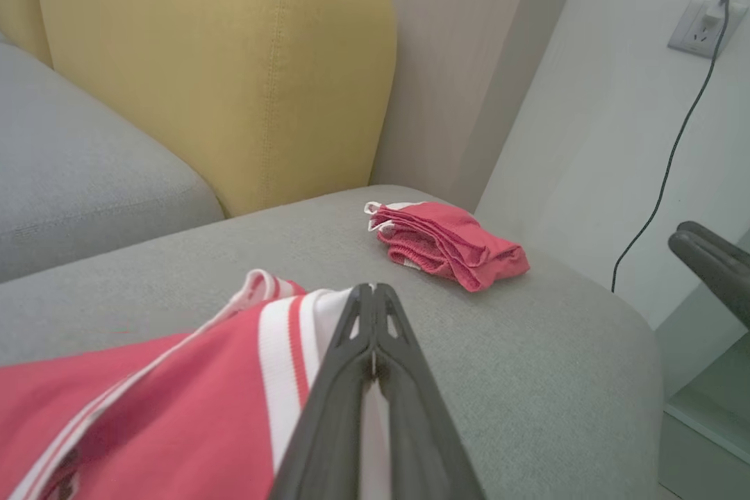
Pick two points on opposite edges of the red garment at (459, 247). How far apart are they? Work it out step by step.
Actual size ≈ 20.5 cm
Edge pixels: (366, 211), (524, 272)
Size in pixels = sqrt((524 - 366)^2 + (272 - 211)^2) = 169 px
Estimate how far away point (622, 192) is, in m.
0.724
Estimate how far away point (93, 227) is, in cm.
41.6
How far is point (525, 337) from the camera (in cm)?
34.1
